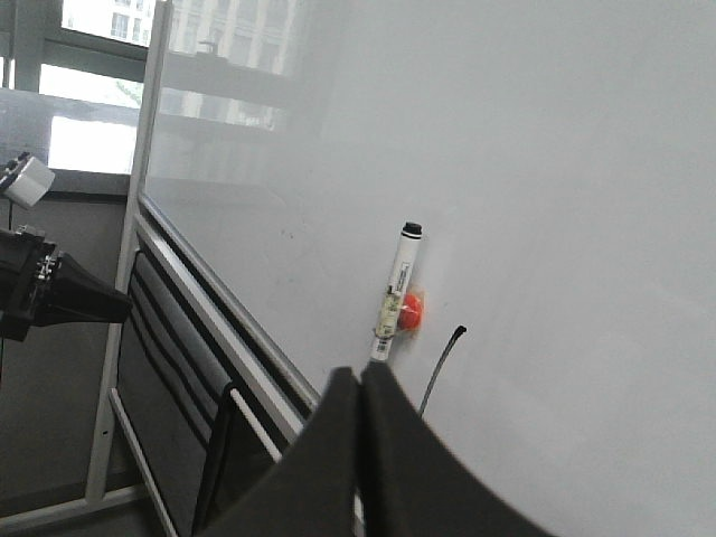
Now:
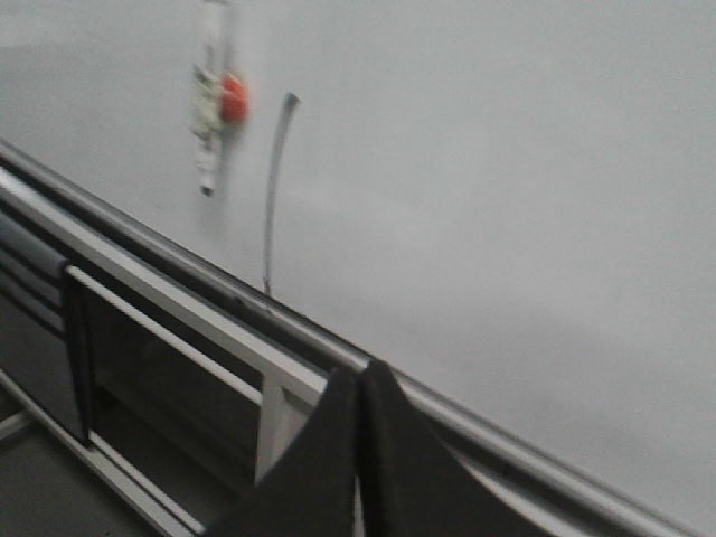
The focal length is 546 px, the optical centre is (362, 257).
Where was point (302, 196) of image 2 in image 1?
[451, 409]
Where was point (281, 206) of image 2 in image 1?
[429, 410]
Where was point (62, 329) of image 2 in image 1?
[208, 440]
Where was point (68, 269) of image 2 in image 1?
[231, 390]
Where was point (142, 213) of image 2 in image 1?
[307, 370]
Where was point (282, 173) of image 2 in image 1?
[437, 383]
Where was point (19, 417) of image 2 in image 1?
[132, 490]
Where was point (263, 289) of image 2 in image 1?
hidden
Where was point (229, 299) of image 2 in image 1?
hidden
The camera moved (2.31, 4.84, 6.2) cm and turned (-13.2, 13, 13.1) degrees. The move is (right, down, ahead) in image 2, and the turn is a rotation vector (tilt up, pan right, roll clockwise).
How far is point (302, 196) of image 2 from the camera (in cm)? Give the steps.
Match in image 1: (451, 409)
Lens distortion: small
Without the rotation = (451, 409) rotated by (13.2, -13, -13.1) degrees = (342, 270)
Parallax in y = 270 - 196 = 74 px
Pixels from centre = 270 - 257 = 13 px
Depth = (focal length * move down - pixels from centre * move ahead) / parallax = (546 * 4.84 - 13 * 6.2) / 74 = (2642.64 - 80.6) / 74 = 2562.04 / 74 = 34.6 cm
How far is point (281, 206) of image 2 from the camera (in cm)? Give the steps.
Match in image 1: (429, 410)
Lens distortion: small
Without the rotation = (429, 410) rotated by (13.2, -13, -13.1) degrees = (323, 276)
Parallax in y = 276 - 206 = 70 px
Pixels from centre = 276 - 257 = 19 px
Depth = (focal length * move down - pixels from centre * move ahead) / parallax = (546 * 4.84 - 19 * 6.2) / 70 = (2642.64 - 117.8) / 70 = 2524.84 / 70 = 36.1 cm
